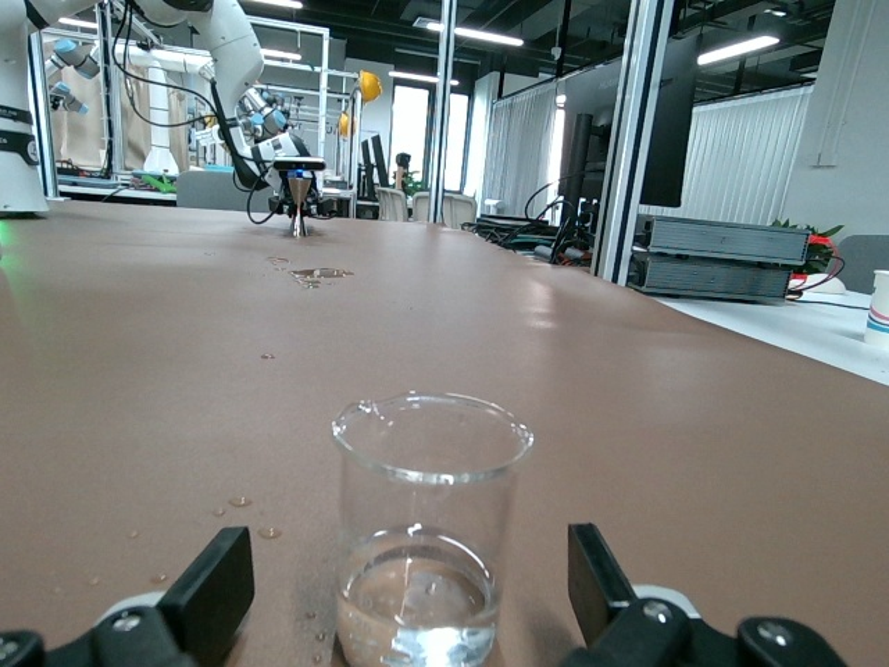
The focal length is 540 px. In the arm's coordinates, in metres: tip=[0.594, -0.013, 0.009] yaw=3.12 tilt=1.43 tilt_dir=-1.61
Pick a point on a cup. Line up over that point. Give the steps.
Cup: at (431, 459)
Spot straight below the gripper: (407, 581)
Offset right in the image: about 0.006 m
Offset up in the image: about 0.081 m
Image right, in the arm's axes = (cos(yaw), sin(yaw)) = (cos(3.12), sin(3.12)) = (-1.000, 0.022)
Image up, in the arm's axes = (-sin(yaw), cos(yaw)) = (-0.022, -1.000)
Move = offset right * image right + offset up * image up = 0.006 * (-1.000, 0.022) + 0.081 * (-0.022, -1.000) = (-0.008, -0.081) m
Goal = tip + move = (0.594, -0.013) + (-0.008, -0.081) = (0.586, -0.094) m
Distance to move = sqrt((-0.008)^2 + (-0.081)^2) = 0.081 m
Already lined up (within 0.02 m)? 0.081 >= 0.02, so no
